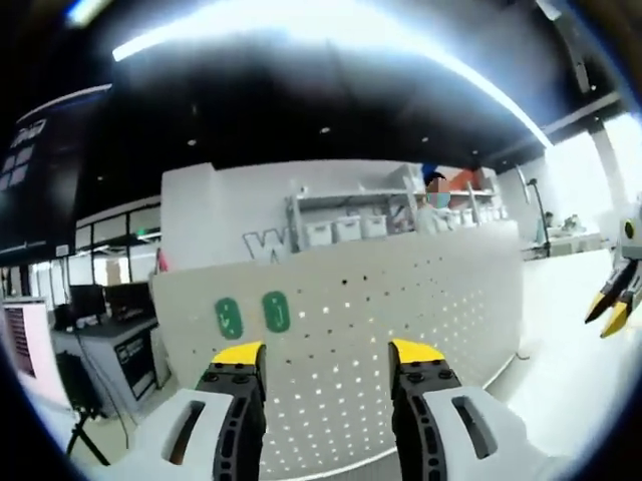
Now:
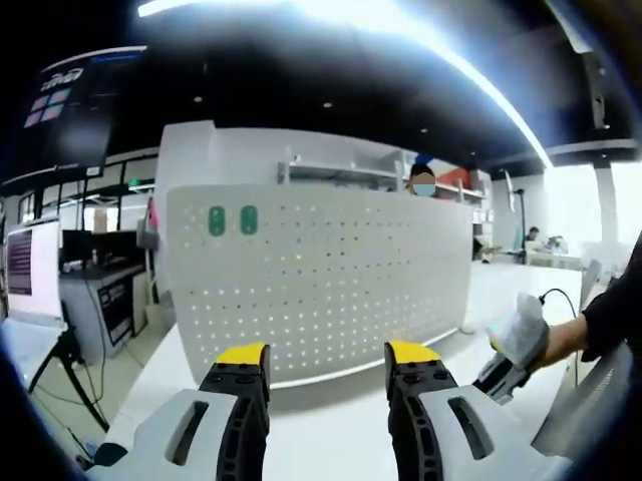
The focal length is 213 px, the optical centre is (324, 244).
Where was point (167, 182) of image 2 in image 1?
[171, 233]
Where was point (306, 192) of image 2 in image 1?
[349, 257]
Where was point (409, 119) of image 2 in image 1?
[407, 131]
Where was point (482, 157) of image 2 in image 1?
[484, 154]
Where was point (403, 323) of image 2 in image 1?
[468, 373]
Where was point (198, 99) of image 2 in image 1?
[192, 142]
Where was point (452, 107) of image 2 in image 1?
[448, 109]
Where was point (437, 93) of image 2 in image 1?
[431, 98]
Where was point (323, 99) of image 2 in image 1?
[320, 125]
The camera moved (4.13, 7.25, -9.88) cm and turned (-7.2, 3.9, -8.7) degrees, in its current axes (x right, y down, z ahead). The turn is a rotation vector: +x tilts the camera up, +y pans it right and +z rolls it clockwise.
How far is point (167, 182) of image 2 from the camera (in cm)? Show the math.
In image 1: (171, 233)
Lens distortion: too large to triangulate
Depth by eye ~ 205.8 cm
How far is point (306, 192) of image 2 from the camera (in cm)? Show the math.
In image 1: (349, 257)
Lens distortion: small
Without the rotation = (349, 257) rotated by (7.2, -3.9, 8.7) degrees = (334, 233)
Shift in y = 233 - 192 = 41 px
Pixels from centre = 233 - 244 = -11 px
Depth = (focal length * move down - pixels from centre * move ahead) / shift = (213 * 7.25 - (-11) * (-9.88)) / 41 = (1544.25 - 108.68) / 41 = 1435.57 / 41 = 35.0 cm
